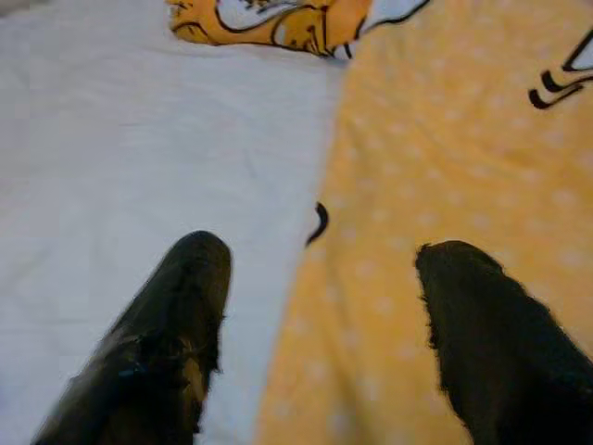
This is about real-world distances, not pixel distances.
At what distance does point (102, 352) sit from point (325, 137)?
12.56 inches

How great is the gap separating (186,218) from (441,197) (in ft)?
0.668

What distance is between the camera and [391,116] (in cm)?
32.1

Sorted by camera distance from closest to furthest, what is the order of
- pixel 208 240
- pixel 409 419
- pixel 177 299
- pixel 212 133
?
pixel 177 299 < pixel 208 240 < pixel 409 419 < pixel 212 133

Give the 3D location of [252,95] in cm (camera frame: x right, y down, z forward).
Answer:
(-5.3, -14.3, 43.4)

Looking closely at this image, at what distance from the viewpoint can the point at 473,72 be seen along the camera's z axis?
0.331m

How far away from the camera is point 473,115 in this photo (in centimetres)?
30.1

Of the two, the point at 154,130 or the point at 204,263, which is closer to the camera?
the point at 204,263

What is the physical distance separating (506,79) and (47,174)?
1.500 ft

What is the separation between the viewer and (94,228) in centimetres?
32.9

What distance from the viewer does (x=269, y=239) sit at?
0.290 m

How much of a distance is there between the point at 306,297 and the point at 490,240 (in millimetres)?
122

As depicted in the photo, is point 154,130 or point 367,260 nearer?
point 367,260

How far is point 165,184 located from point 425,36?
0.292m

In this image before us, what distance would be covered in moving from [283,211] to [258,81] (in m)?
0.222

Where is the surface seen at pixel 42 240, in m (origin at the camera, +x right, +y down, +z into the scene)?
(-0.227, 0.019, 0.331)

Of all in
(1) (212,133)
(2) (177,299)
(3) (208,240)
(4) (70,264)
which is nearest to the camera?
(2) (177,299)

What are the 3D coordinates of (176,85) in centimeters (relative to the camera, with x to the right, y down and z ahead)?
(-15.9, -17.4, 48.8)

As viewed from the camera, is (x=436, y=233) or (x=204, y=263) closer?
(x=204, y=263)

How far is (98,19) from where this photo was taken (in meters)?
0.798

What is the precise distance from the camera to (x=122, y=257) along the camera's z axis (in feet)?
0.988

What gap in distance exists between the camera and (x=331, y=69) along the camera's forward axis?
0.438 m

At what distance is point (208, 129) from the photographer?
40.4cm
